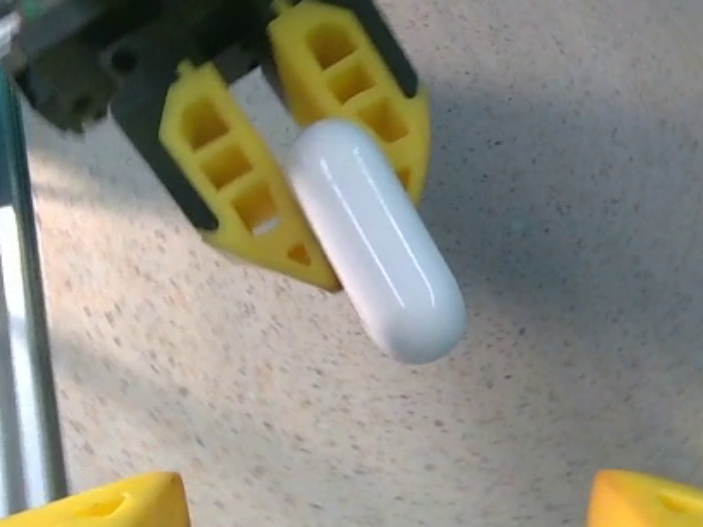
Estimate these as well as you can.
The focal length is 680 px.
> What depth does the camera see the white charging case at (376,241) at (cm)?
14.4 centimeters.
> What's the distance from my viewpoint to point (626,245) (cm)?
42.0 centimeters.
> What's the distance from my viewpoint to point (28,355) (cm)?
37.1 centimeters.
